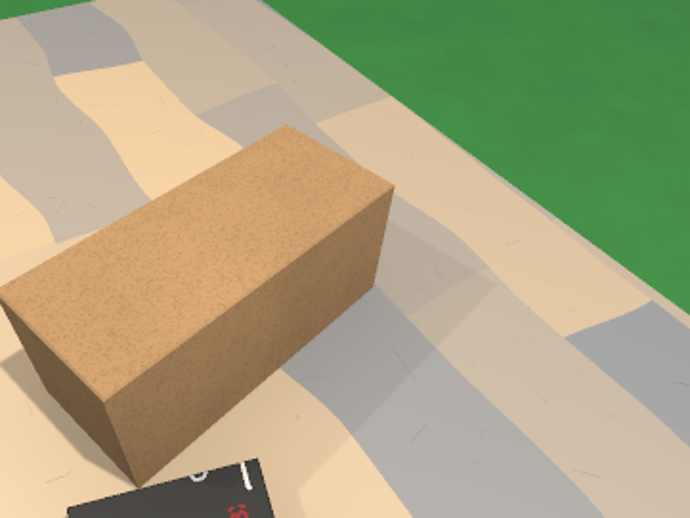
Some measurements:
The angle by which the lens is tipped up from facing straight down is 45 degrees.
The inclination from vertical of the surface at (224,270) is 90 degrees.
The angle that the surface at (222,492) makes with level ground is 0 degrees.
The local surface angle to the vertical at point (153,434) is 0 degrees.
